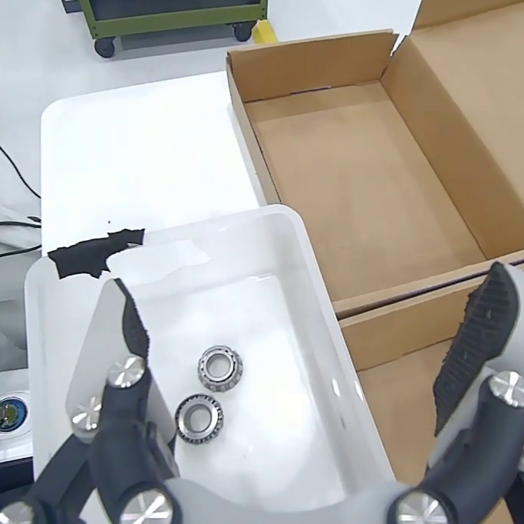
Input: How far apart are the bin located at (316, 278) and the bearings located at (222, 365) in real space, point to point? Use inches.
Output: 4.8 inches.
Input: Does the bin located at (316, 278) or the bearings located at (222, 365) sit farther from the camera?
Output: The bearings.
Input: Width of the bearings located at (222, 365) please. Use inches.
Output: 1.4 inches.
